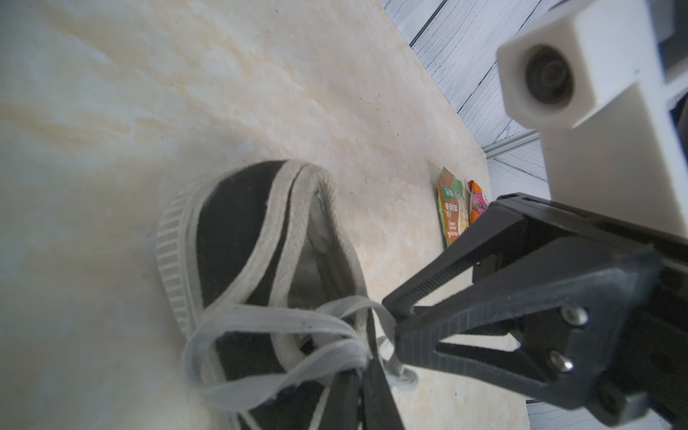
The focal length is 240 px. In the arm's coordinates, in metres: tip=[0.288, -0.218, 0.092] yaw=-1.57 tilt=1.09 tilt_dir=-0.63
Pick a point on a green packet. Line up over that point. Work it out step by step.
Green packet: at (450, 187)
Spot straight below the gripper: (257, 348)
Gap right in the image ≈ 0.301 m
Gap up in the image ≈ 0.209 m
Image right, in the arm's axes = (cos(yaw), sin(yaw)) = (cos(-1.57), sin(-1.57)) = (0.001, -1.000)
Image up, in the arm's axes = (-sin(yaw), cos(yaw)) = (1.000, 0.001)
Move = gap right × image right + gap up × image up = 0.301 × (0.001, -1.000) + 0.209 × (1.000, 0.001) = (0.209, -0.301) m
New position = tip + move = (0.288, -0.218) + (0.209, -0.301) = (0.497, -0.519) m
Distance to move = √(0.209² + (-0.301)²) = 0.366 m
Lined up to begin with (within 0.02 m)? 0.366 ≥ 0.02, so no
